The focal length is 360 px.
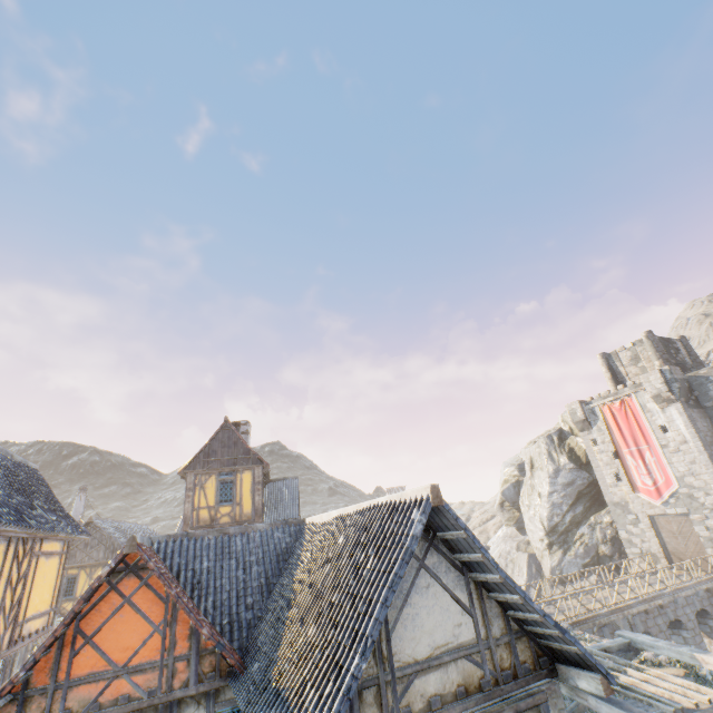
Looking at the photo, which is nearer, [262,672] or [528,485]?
[262,672]

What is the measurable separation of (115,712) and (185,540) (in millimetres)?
3884

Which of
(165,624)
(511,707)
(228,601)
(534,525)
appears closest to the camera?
(511,707)

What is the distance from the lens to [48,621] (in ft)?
40.8

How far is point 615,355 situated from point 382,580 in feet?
140

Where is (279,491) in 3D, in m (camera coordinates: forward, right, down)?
(25.91, -5.63, 9.84)

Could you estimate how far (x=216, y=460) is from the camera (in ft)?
68.9

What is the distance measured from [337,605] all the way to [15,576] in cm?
1025

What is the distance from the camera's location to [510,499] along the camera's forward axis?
4619 centimetres

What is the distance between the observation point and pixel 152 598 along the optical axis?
774 centimetres

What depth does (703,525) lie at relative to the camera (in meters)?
26.5

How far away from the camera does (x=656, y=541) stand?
2909cm

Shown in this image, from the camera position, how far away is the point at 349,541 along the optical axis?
716 cm

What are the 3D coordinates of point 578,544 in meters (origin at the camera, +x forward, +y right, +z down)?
(35.09, 21.88, 18.48)

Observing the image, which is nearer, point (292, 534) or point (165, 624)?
point (165, 624)

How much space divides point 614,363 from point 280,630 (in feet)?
140

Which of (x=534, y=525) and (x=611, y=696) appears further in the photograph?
(x=534, y=525)

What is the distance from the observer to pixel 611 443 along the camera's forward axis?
32812mm

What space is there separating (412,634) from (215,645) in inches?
177

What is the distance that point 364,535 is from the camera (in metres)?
6.61

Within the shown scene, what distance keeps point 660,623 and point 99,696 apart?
2883 cm

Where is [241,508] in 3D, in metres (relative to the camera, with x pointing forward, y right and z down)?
(20.03, -6.48, 8.54)

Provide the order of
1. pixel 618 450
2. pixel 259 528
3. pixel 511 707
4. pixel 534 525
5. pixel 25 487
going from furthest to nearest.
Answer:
pixel 534 525
pixel 618 450
pixel 25 487
pixel 259 528
pixel 511 707
